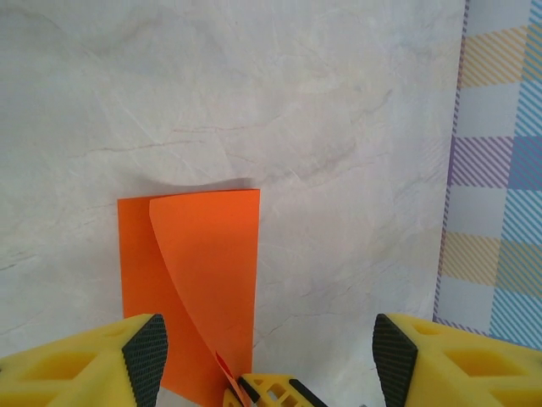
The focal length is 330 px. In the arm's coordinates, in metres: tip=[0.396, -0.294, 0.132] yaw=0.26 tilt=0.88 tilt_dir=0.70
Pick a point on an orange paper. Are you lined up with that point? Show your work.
Orange paper: pixel (189, 245)
Where the gripper would land, going straight down: (105, 257)
Error right in the picture ≈ 0.048 m
Error up in the picture ≈ -0.002 m
Picture right, in the arm's axes = (cos(yaw), sin(yaw)) = (cos(0.26), sin(0.26)) = (0.966, 0.257)
Picture up, in the arm's axes = (-sin(yaw), cos(yaw)) = (-0.257, 0.966)
Move = error right * picture right + error up * picture up = 0.048 * (0.966, 0.257) + (-0.002) * (-0.257, 0.966) = (0.047, 0.010) m
Goal = tip + move = (0.396, -0.294) + (0.047, 0.010) = (0.443, -0.284) m
Distance to move = sqrt(0.047^2 + 0.010^2) = 0.048 m
Lined up (within 0.02 m)? 0.048 >= 0.02, so no
